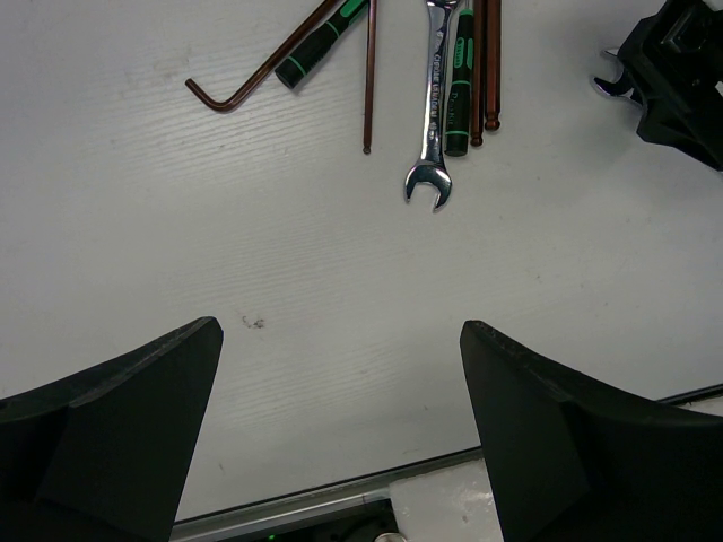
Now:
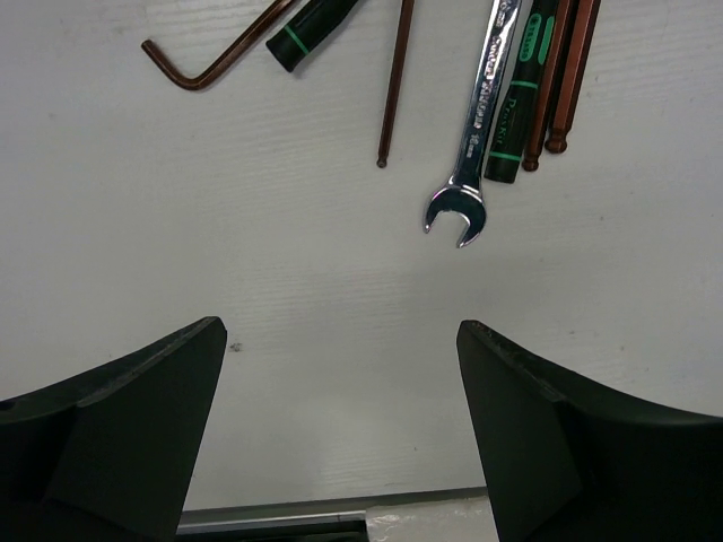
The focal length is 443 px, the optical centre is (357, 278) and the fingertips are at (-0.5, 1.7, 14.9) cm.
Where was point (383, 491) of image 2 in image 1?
[400, 462]
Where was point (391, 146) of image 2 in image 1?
[372, 137]
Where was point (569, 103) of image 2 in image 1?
[495, 91]
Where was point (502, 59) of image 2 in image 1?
[443, 68]
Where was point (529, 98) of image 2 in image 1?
[466, 91]
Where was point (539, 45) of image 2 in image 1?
[466, 56]
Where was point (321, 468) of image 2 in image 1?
[340, 442]
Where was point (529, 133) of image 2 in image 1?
[471, 116]
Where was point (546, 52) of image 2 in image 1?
[472, 61]
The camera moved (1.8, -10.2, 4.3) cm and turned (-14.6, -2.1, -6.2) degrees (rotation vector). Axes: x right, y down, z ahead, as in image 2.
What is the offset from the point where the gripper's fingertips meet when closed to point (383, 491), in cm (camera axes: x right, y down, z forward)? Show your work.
Same point in image 1: (400, 462)
Lens distortion: small
With the camera's turn undone = (400, 462) rotated by (14.6, 2.1, 6.2) degrees = (400, 345)
Shift in y = 345 − 491 = -146 px
Pixels from centre = 345 − 278 = 67 px
Depth = (focal length × move down − pixels from centre × move ahead) / shift = (443 × (-10.2) − 67 × 4.3) / (-146) = (-4518.6 − 288.1) / (-146) = -4806.7 / (-146) = 32.9 cm
Right of the camera ≈ 2.0 cm
Down from the camera ≈ 16.0 cm
Offset = (right, down, depth) − fingertips = (2.0, 16.0, 32.9) − (-0.5, 1.7, 14.9) = (2.5, 14.3, 18.0) cm
Between the fingers? no
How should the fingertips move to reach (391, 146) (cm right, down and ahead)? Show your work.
Same point in image 1: (372, 137)
Lens distortion: small
With the camera's turn undone = (372, 137) rotated by (14.6, 2.1, 6.2) degrees = (415, 2)
Shift in y = 2 − 146 = -144 px
Pixels from centre = 2 − 278 = -276 px
Depth = (focal length × move down − pixels from centre × move ahead) / shift = (443 × (-10.2) − (-276) × 4.3) / (-144) = (-4518.6 − (-1186.8)) / (-144) = -3331.8 / (-144) = 23.1 cm
Right of the camera = (x − centre x) × depth / focal length = (391 − 357) × 23.1 / 443 = 1.8 cm
Down from the camera = (y − centre y) × depth / focal length = (146 − 278) × 23.1 / 443 = -6.9 cm
Offset = (right, down, depth) − fingertips = (1.8, -6.9, 23.1) − (-0.5, 1.7, 14.9) = (2.3, -8.6, 8.2) cm
Between the fingers? no
